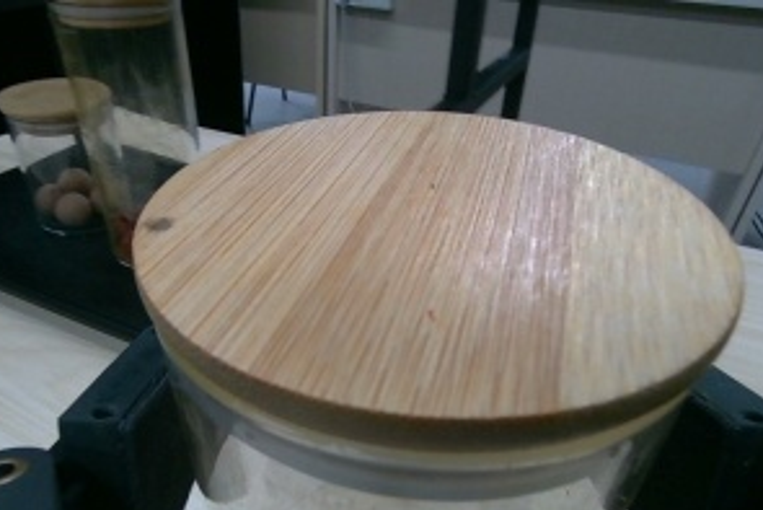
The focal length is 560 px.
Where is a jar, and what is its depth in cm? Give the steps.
Pixel: (37, 110)
Edge pixels: (28, 83), (77, 231)
Apparent size = √((77 - 28)² + (231 - 83)²) = 156 px
Actual size ≈ 9.9 cm
Depth = focal length × actual size / apparent size = 560 × 9.9 / 156 = 35.5 cm
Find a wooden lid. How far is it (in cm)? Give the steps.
Pixel: (438, 280)
Edge pixels: (136, 265), (741, 295)
Apparent size = √((741 - 136)² + (295 - 265)²) = 606 px
Actual size ≈ 6.4 cm
Depth = focal length × actual size / apparent size = 560 × 6.4 / 606 = 5.9 cm
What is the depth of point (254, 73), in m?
1.931
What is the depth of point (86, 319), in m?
0.311
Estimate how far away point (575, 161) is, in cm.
8.2
